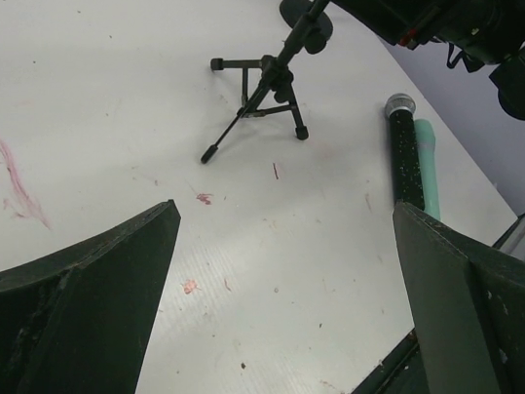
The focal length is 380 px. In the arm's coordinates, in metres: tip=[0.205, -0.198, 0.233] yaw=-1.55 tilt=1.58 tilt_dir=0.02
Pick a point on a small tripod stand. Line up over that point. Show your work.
Small tripod stand: at (276, 79)
Where the gripper would land: (153, 347)
Error right in the image ≈ 0.046 m
Error up in the image ≈ 0.253 m
Image right, in the arm's axes = (cos(yaw), sin(yaw)) = (cos(-1.55), sin(-1.55)) = (0.021, -1.000)
Image up, in the arm's axes = (-sin(yaw), cos(yaw)) = (1.000, 0.021)
Move = error right * image right + error up * image up = 0.046 * (0.021, -1.000) + 0.253 * (1.000, 0.021) = (0.254, -0.041) m
Target = tip + move = (0.205, -0.198) + (0.254, -0.041) = (0.459, -0.239) m
Length of the move = sqrt(0.254^2 + (-0.041)^2) = 0.257 m
Already lined up (within 0.02 m)? 0.257 >= 0.02, so no
